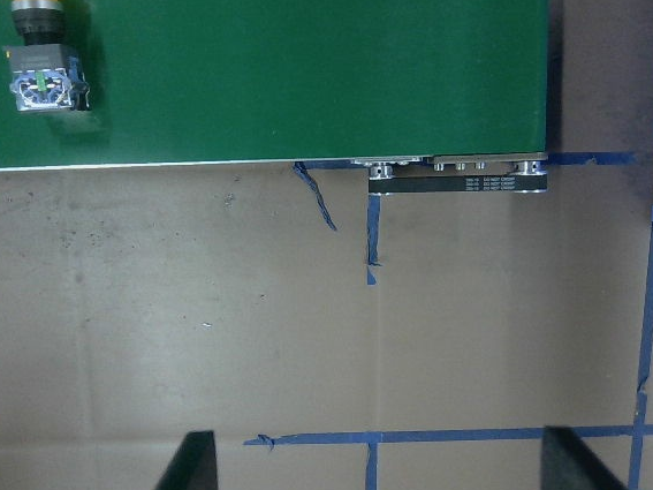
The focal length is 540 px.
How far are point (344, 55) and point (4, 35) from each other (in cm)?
22.7

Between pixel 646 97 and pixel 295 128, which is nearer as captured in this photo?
pixel 295 128

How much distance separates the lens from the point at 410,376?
1.516 feet

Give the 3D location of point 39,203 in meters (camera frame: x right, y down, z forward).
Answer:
(-0.233, -0.034, 0.439)

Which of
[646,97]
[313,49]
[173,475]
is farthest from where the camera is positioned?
[646,97]

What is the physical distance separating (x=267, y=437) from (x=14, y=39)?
36.1 cm

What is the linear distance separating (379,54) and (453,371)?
269 mm

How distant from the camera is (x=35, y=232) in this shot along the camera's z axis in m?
0.443

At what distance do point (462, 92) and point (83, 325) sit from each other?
0.355m

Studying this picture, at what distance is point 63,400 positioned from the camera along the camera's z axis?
0.465m

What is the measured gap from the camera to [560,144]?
1.417 feet

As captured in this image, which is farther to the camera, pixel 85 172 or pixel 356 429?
pixel 356 429

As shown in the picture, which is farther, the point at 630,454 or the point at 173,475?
the point at 630,454

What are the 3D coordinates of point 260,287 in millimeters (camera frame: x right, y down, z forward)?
(-55, 36, 450)

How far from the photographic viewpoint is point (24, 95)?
0.342 m

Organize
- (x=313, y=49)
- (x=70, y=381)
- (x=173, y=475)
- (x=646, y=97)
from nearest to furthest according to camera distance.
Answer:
1. (x=173, y=475)
2. (x=313, y=49)
3. (x=646, y=97)
4. (x=70, y=381)

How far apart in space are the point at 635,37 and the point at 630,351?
0.260 metres

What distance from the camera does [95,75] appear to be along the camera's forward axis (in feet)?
1.180

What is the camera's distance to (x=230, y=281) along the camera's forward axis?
45.0cm

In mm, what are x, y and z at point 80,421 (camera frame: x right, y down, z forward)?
(-214, 153, 468)

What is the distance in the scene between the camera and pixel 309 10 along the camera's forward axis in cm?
35.2

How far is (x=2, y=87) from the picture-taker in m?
0.362

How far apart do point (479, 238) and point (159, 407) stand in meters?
0.310
